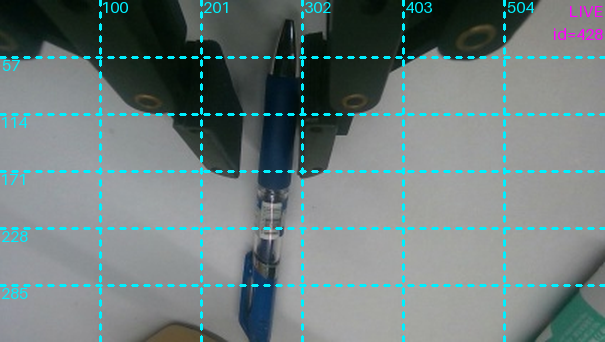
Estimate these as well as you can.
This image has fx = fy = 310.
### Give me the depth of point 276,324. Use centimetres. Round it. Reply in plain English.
Point 276,324 has a depth from the camera of 15 centimeters.

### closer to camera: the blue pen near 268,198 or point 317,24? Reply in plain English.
Between the blue pen near 268,198 and point 317,24, the one more in the foreground is point 317,24.

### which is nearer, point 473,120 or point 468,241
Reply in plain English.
Of point 473,120 and point 468,241, the camera is closer to point 473,120.

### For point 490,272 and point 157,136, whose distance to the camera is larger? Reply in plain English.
In terms of distance to the camera, between point 490,272 and point 157,136 the larger belongs to point 490,272.

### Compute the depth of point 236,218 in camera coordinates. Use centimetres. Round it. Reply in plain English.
Relative to the camera, point 236,218 sits at a depth of 13 centimeters.

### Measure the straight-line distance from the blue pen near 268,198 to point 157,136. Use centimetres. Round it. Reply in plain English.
The straight-line distance between the blue pen near 268,198 and point 157,136 is 5 centimeters.

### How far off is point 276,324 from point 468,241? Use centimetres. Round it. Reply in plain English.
From point 468,241 to point 276,324 it is 10 centimeters.

